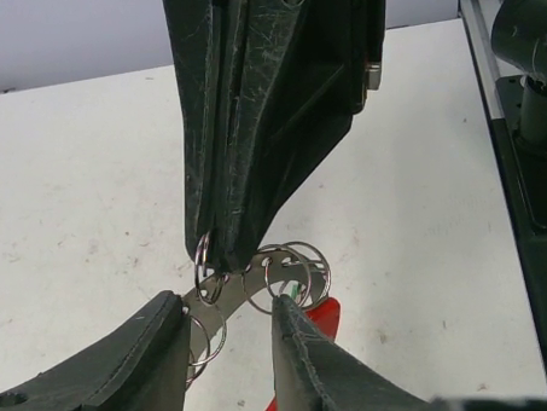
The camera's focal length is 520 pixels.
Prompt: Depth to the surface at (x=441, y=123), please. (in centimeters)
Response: 51.5 centimeters.

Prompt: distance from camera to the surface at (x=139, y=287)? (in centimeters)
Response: 44.8 centimeters.

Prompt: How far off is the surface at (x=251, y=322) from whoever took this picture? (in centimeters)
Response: 39.7 centimeters.

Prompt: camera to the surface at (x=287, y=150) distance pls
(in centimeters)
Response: 16.7 centimeters.

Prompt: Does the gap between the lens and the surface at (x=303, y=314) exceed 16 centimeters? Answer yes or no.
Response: No.

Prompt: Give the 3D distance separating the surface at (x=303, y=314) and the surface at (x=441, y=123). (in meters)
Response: 0.436 meters.

